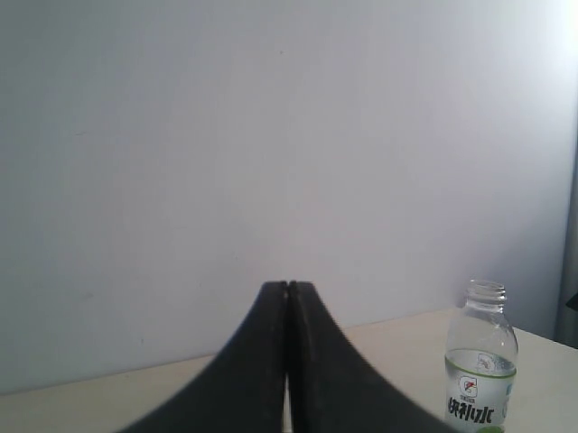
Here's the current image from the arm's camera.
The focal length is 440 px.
Query: Measure how far the bottle near (480, 362) and pixel (75, 31) are from each other. [inches]
Result: 23.3 inches.
Query: The bottle near (480, 362) nearer to the lens than pixel (160, 105)? True or false?
Result: True.
Query: I want to know how far pixel (14, 171) is from pixel (160, 105). [inches]
Result: 7.7 inches.
Query: Answer this for the image: pixel (273, 125) closer to the camera than pixel (14, 171)? True or false?
Result: False.
Query: Report the point-to-point distance between pixel (43, 373) and pixel (273, 125). [inches]
Result: 18.4 inches.
Query: Distance from pixel (506, 255) to pixel (426, 116) in inches?
Result: 15.5 inches.
Query: how far away is pixel (43, 373) from the camera in this shot
[inches]
Result: 23.4 inches.
